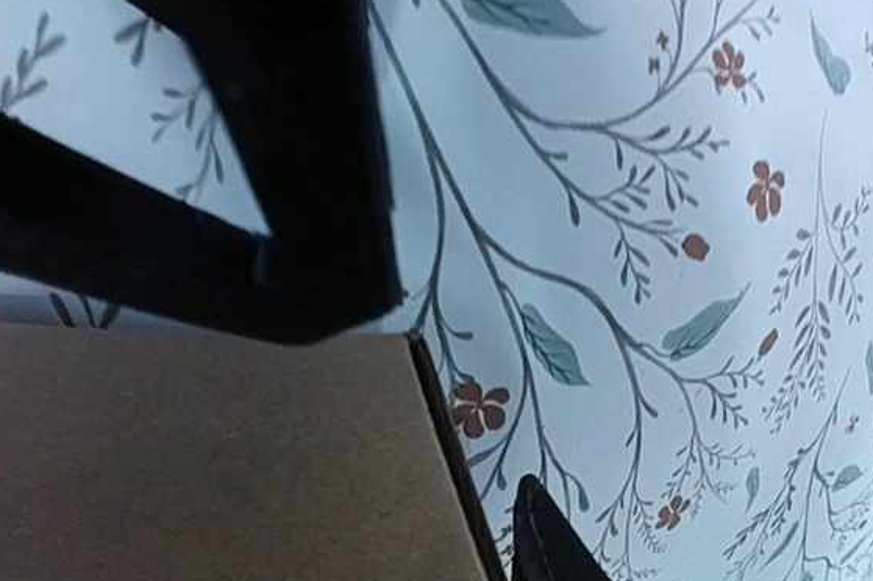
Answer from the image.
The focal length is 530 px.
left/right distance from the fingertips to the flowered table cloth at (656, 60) 5.0cm to the right.
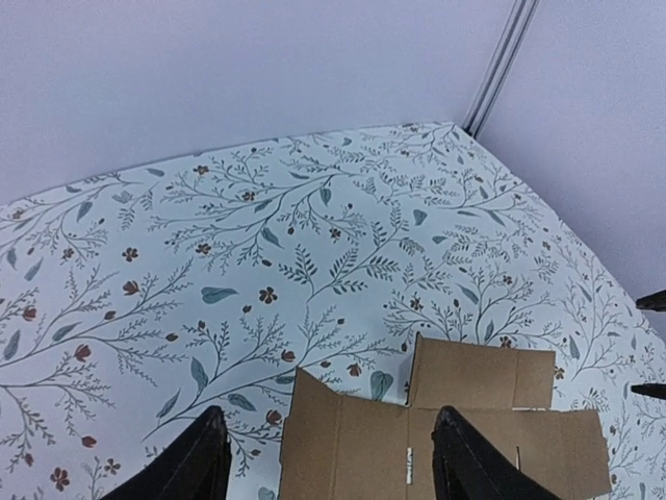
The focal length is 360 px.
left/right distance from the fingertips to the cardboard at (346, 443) 1.1cm to the right.
